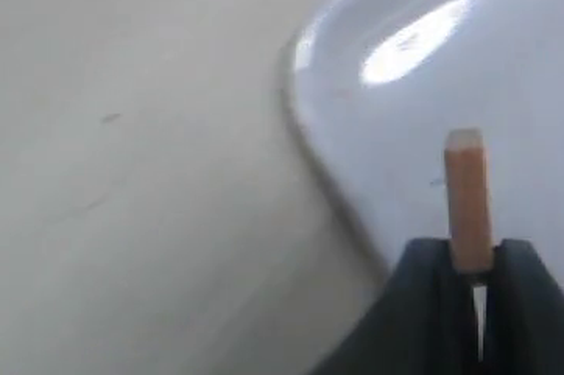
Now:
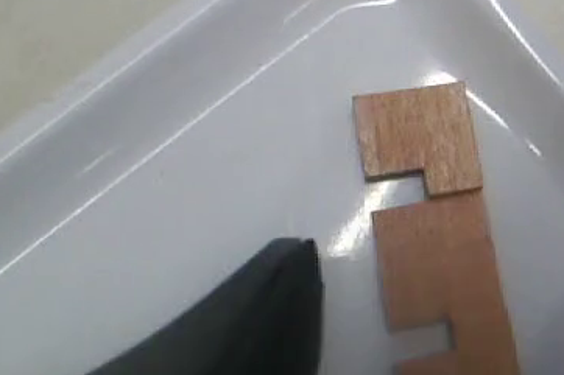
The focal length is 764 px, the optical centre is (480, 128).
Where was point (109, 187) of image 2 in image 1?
out of view
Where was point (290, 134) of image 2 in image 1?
out of view
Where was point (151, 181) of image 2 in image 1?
out of view
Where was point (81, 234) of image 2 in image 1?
out of view
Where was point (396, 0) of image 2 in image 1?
out of view
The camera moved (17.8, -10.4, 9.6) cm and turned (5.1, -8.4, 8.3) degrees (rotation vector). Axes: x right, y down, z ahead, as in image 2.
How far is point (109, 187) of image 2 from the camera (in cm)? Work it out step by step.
Same point in image 1: out of view, so can't triangulate
Depth: about 16.2 cm
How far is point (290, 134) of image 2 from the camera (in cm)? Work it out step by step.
Same point in image 1: out of view, so can't triangulate
Depth: about 16.8 cm
